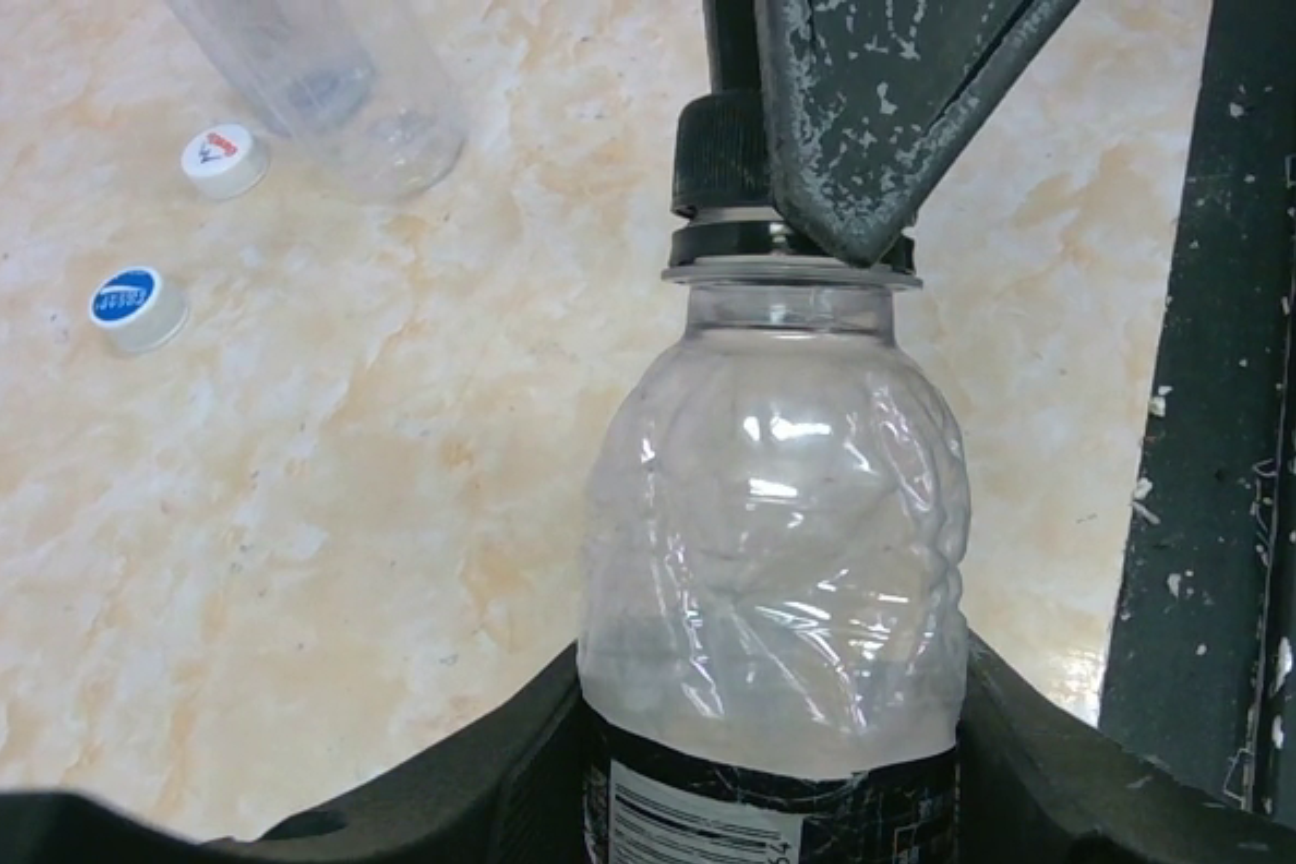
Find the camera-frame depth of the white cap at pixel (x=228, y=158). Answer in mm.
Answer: It's about 380 mm away.
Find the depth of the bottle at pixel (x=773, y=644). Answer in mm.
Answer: It's about 100 mm away.
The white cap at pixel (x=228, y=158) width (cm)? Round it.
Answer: Close to 3 cm.
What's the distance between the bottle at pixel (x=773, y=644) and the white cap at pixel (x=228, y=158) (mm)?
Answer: Best guess: 394 mm.
